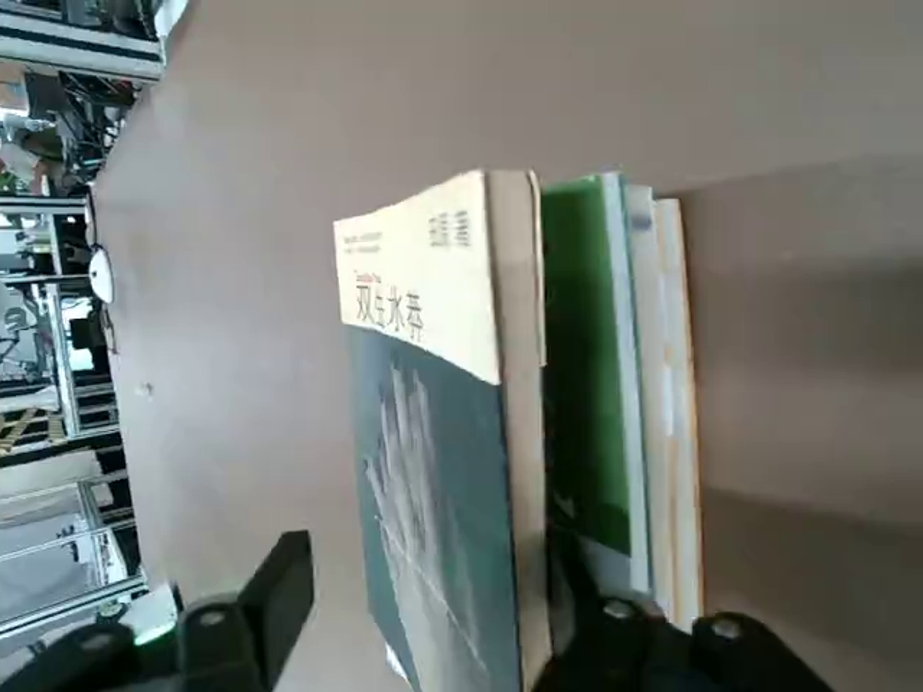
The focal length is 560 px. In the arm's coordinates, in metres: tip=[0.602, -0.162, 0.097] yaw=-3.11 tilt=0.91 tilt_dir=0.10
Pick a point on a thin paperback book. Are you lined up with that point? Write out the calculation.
Thin paperback book: at (433, 433)
Spot straight below the gripper: (474, 527)
Gap right in the image ≈ -0.028 m
Gap up in the image ≈ 0.020 m
Image right, in the arm's axes = (cos(yaw), sin(yaw)) = (cos(-3.11), sin(-3.11)) = (-1.000, -0.032)
Image up, in the arm's axes = (-sin(yaw), cos(yaw)) = (0.032, -1.000)
Move = gap right × image right + gap up × image up = -0.028 × (-1.000, -0.032) + 0.020 × (0.032, -1.000) = (0.029, -0.019) m
Goal = tip + move = (0.602, -0.162) + (0.029, -0.019) = (0.631, -0.181) m
Distance to move = √(0.029² + (-0.019)²) = 0.035 m
Lined up (within 0.02 m)? 0.035 ≥ 0.02, so no
